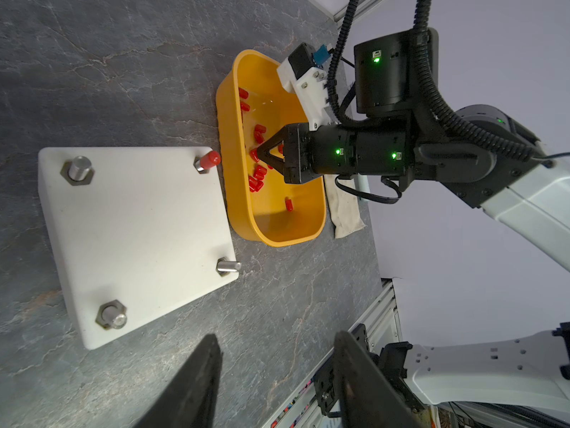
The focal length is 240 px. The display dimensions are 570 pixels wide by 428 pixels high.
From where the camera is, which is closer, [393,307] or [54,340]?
[54,340]

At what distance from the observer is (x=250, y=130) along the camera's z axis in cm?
37.7

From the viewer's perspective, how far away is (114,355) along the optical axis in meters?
0.221

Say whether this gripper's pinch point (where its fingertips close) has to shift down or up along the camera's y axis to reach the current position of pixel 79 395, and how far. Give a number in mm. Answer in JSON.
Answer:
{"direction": "down", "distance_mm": 97}

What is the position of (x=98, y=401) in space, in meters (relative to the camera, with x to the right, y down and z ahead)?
(-0.168, 0.158, 0.209)

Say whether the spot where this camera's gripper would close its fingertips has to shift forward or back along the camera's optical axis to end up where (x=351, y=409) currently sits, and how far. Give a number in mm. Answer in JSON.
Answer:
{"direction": "back", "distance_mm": 18}

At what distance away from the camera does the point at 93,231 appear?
0.133m

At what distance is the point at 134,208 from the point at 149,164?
0.099 ft

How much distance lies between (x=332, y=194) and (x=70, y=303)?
0.462m

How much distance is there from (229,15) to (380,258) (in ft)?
2.181

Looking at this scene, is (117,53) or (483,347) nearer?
(117,53)

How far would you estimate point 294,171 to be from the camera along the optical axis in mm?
270

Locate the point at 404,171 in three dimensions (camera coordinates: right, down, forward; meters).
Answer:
(0.104, -0.035, 0.216)

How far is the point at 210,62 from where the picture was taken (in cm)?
33.6

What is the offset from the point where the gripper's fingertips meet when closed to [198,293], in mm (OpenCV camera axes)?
(-60, 6, 82)

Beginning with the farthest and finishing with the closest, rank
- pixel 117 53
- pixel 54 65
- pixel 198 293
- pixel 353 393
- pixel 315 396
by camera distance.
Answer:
pixel 315 396 > pixel 117 53 > pixel 54 65 > pixel 198 293 > pixel 353 393

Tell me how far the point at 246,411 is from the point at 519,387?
1.040ft

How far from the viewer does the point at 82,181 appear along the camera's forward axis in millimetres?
132

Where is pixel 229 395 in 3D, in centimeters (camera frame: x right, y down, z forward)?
(-7.2, 21.5, 30.5)

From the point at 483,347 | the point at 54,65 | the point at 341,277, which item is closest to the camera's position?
the point at 54,65

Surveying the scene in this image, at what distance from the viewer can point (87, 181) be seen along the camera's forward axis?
0.133m

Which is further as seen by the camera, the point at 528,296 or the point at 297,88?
the point at 528,296

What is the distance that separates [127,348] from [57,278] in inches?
3.51

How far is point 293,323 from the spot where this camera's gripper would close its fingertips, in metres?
0.335

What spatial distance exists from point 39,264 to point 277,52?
0.460 metres

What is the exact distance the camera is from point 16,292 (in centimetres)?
17.8

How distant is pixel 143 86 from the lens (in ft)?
0.867
